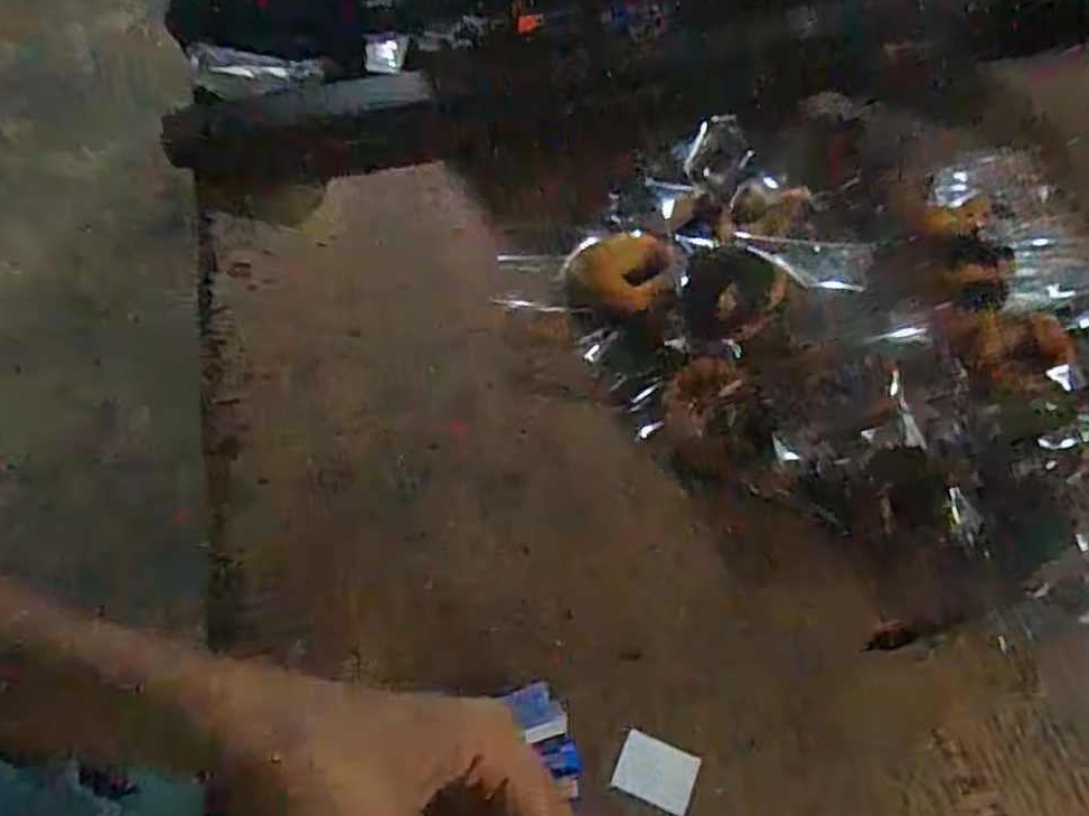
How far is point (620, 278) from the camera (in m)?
0.717
